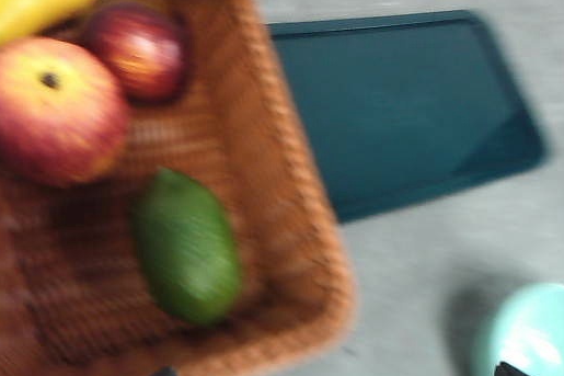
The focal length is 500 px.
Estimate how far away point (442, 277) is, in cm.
37.7
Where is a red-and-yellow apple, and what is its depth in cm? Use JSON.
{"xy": [50, 110], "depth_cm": 23.7}
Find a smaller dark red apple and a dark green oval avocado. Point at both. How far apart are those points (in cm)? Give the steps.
Smaller dark red apple: pixel (139, 48), depth ≈ 27.4 cm
Dark green oval avocado: pixel (186, 248), depth ≈ 25.3 cm
Offset across the image ≈ 11.4 cm
Depth offset = 27.4 − 25.3 = 2.1 cm
Distance = √(offset across the image² + depth offset²) = √(11.4² + 2.1²) = 11.6 cm
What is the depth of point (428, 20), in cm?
44.8
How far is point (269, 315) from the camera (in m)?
0.300
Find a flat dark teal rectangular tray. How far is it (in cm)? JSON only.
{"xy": [402, 105], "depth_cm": 41.0}
